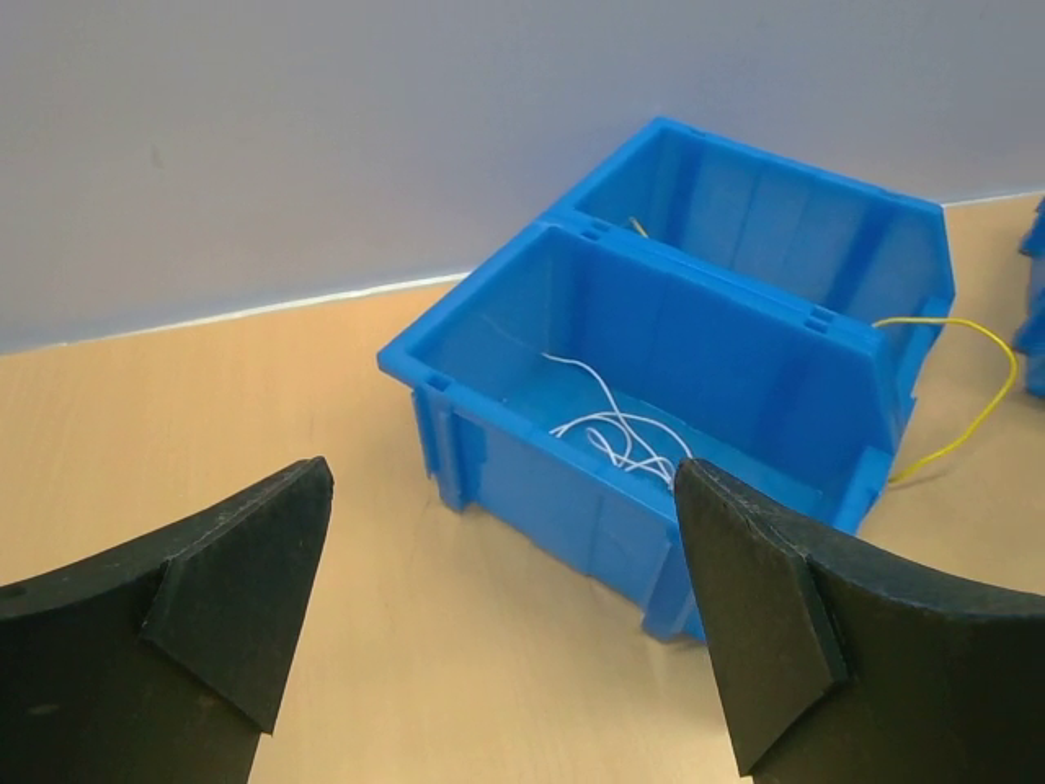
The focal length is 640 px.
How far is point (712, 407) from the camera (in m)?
0.399
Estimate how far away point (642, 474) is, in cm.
39.5
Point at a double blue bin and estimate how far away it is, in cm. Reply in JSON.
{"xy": [724, 319], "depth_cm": 35.2}
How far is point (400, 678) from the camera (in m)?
0.321
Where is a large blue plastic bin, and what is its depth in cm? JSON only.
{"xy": [840, 244], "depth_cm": 44.0}
